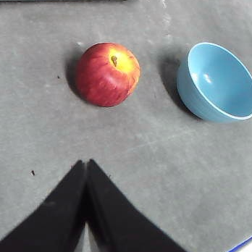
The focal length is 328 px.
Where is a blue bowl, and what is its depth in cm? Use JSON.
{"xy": [217, 82], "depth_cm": 51.3}
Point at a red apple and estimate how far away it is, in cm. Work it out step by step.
Location: (108, 74)
Edge pixels: (88, 101), (124, 47)
Apparent span = sqrt((124 - 88)**2 + (101 - 47)**2) = 65 px
Physical span ~ 7.7 cm
Distance = focal length * physical span / apparent span = 328 * 7.7 / 65 = 38.9 cm
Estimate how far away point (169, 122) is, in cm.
45.2
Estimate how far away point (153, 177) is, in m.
0.395
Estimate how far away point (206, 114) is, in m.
0.440
